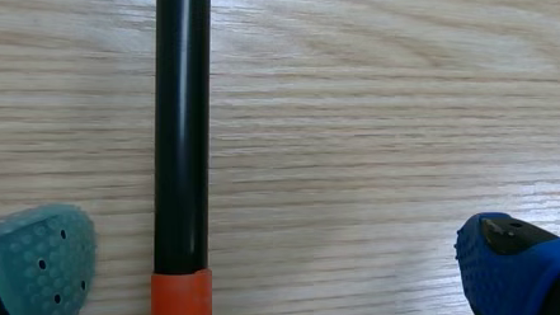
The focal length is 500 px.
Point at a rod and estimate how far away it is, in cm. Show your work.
Position in the image: (183, 100)
Edges: (155, 214), (207, 214)
Span in the image = 207 - 155 = 52 px
Physical span ≈ 1.1 cm
Depth = focal length × physical span / span in the image = 500 × 1.1 / 52 = 10.6 cm
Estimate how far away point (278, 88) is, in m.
0.137
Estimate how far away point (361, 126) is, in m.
0.145
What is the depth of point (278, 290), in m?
0.143
